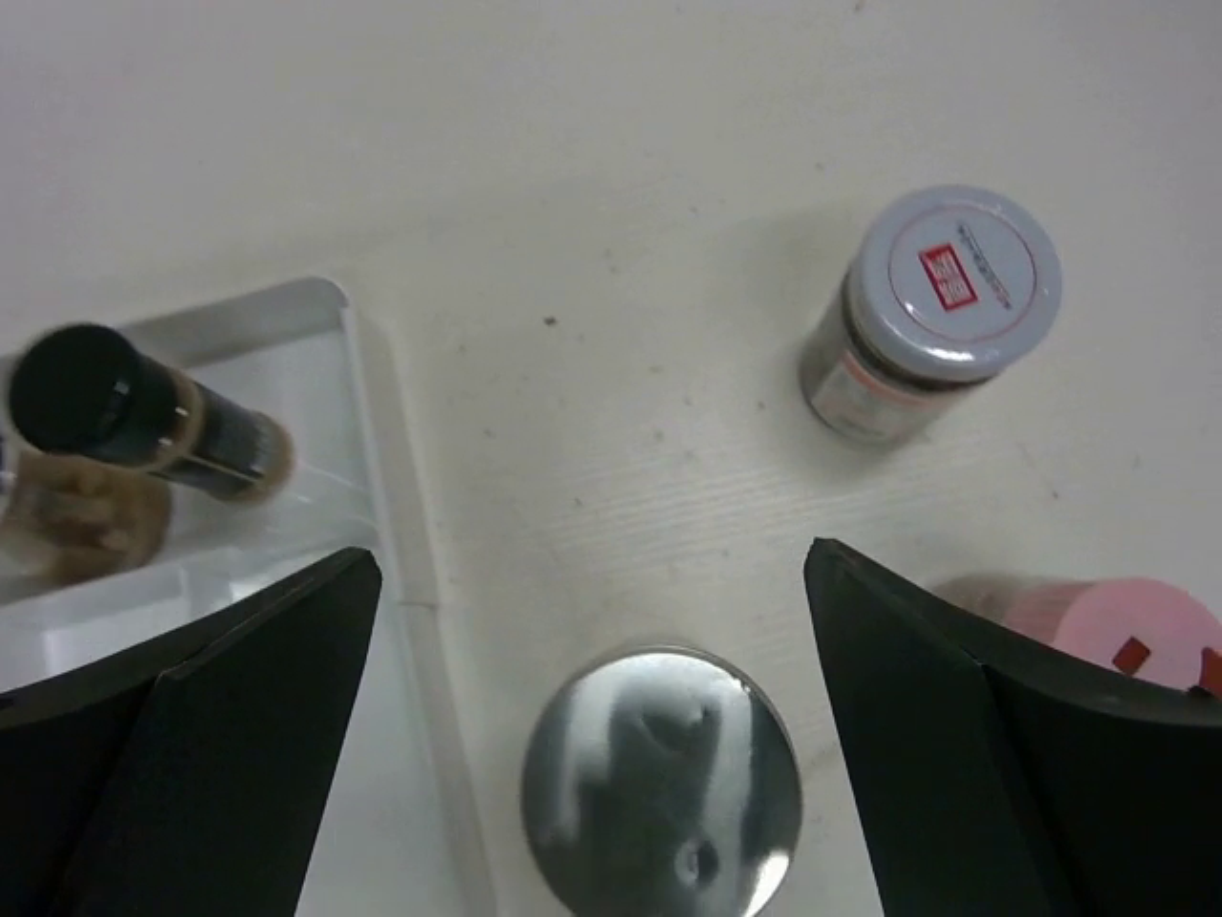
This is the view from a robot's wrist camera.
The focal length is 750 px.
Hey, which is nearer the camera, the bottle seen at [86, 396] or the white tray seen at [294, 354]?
the bottle

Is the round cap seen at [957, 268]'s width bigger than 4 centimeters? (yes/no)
yes

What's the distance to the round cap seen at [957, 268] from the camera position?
22.8 centimeters

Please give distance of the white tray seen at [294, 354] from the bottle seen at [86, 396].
11.7 centimeters

